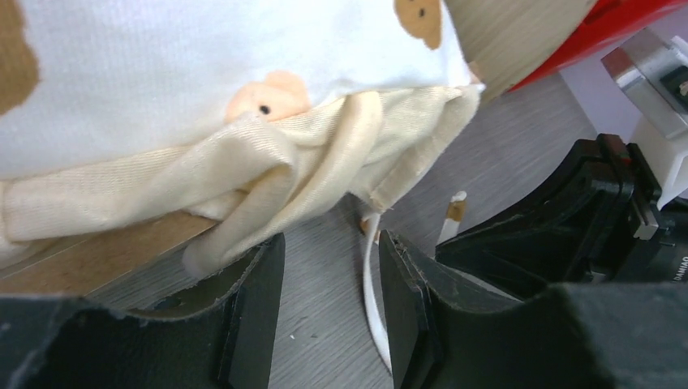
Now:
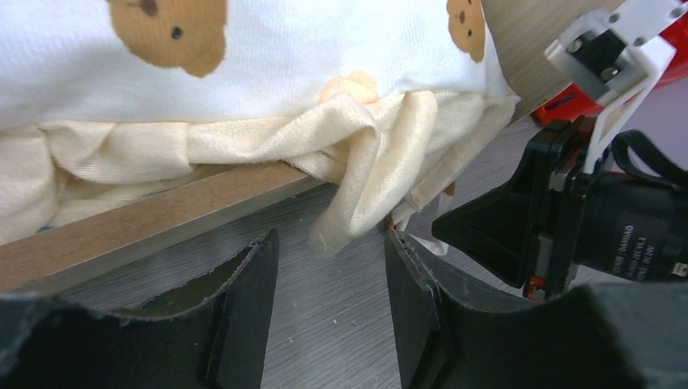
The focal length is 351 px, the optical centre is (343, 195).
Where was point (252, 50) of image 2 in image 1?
[95, 63]
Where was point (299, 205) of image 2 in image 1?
hidden
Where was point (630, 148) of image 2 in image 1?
moved
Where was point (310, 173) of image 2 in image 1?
[224, 214]
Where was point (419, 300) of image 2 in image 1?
on the gripper
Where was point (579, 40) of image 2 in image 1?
moved
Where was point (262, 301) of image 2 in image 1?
on the gripper
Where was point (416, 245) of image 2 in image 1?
on the gripper
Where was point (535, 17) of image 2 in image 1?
out of view
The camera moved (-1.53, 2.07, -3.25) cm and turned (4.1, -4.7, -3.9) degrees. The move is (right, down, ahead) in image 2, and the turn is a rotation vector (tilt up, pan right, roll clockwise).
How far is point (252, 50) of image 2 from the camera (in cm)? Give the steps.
Same point in image 1: (95, 63)
Lens distortion: small
Without the rotation = (95, 63) rotated by (-4.1, 4.7, 3.9) degrees = (149, 82)
Parallax in x = 149 - 252 = -103 px
Pixels from centre = 149 - 343 = -194 px
Depth = (focal length * move right - pixels from centre * move ahead) / parallax = (351 * (-1.53) - (-194) * (-3.25)) / (-103) = (-537.03 - 630.5) / (-103) = -1167.53 / (-103) = 11.3 cm
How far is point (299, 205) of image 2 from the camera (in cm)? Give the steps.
Same point in image 1: hidden, so can't triangulate
Depth: about 27.4 cm
